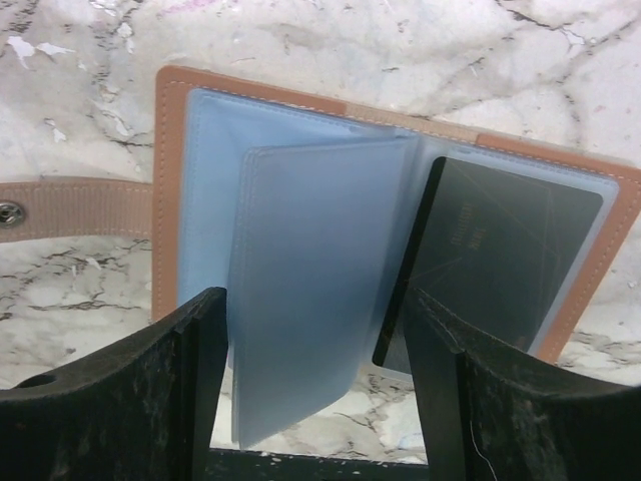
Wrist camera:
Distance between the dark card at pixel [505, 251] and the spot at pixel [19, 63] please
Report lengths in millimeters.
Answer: 171mm
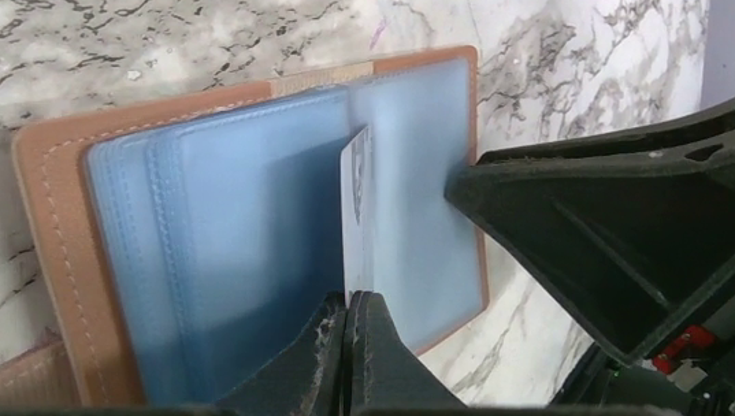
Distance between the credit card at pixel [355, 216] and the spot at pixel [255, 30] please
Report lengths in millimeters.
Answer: 53mm
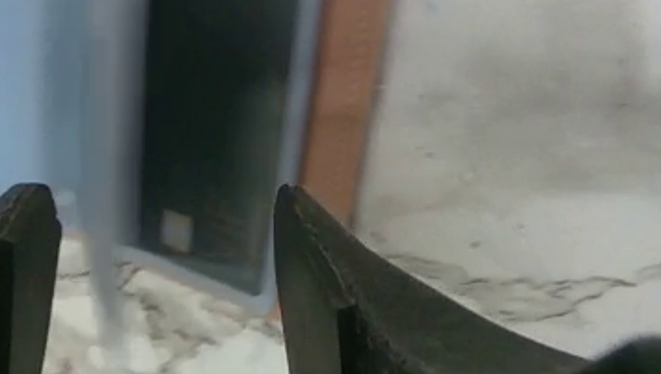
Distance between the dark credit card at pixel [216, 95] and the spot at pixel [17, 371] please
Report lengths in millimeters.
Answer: 102mm
